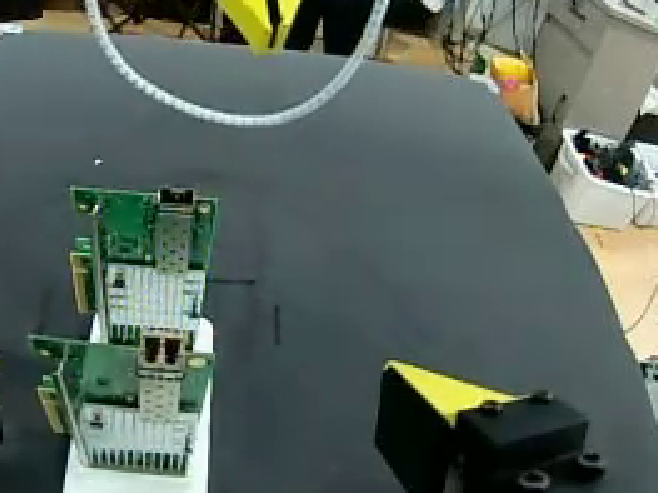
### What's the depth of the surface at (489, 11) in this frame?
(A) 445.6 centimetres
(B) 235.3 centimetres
(B) 235.3 centimetres

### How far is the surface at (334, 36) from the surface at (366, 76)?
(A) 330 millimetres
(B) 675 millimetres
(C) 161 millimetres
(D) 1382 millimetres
(D) 1382 millimetres

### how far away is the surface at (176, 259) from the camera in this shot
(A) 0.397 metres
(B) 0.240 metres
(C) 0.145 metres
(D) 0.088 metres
(B) 0.240 metres

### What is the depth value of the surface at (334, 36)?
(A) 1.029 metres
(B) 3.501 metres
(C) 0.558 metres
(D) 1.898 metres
(D) 1.898 metres

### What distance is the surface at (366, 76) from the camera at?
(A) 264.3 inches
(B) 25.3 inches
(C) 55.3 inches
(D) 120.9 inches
(B) 25.3 inches

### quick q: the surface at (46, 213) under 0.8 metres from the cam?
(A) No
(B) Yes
(B) Yes

